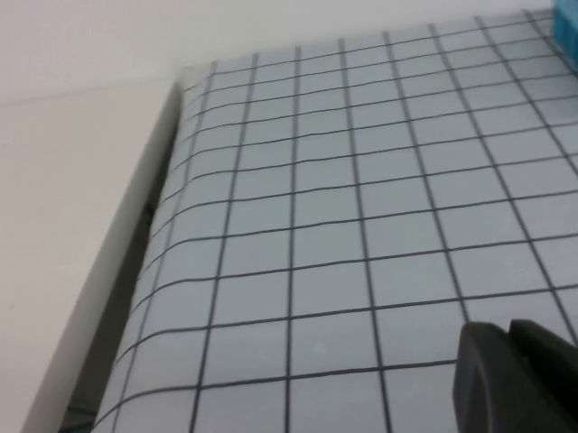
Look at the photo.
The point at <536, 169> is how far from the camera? about 15.0 inches
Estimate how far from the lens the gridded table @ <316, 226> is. about 14.7 inches
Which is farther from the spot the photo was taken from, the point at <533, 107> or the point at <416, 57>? the point at <416, 57>
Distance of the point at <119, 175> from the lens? about 19.8 inches
